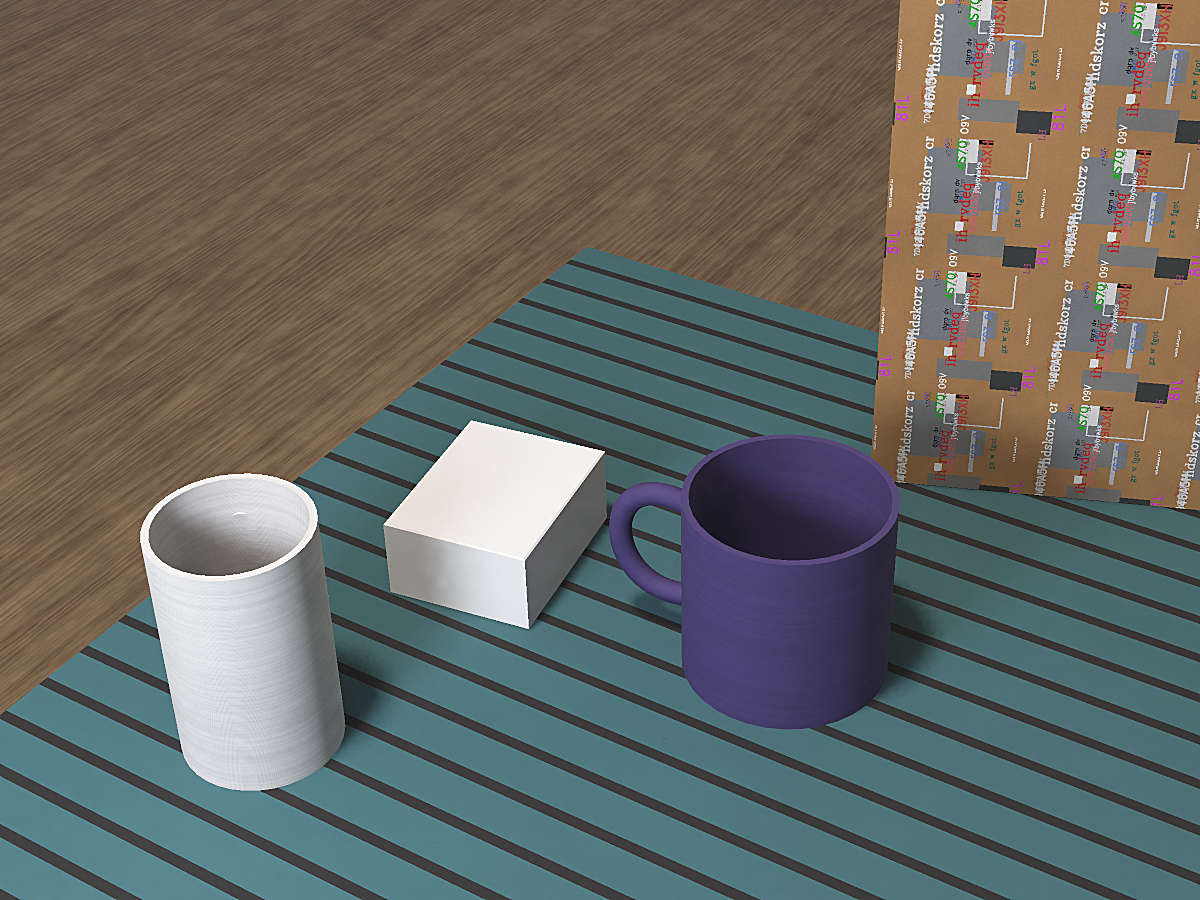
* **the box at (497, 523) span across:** 8.5 centimetres
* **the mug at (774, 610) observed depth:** 79.7 centimetres
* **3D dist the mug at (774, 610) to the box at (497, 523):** 14.7 centimetres
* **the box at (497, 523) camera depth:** 88.6 centimetres
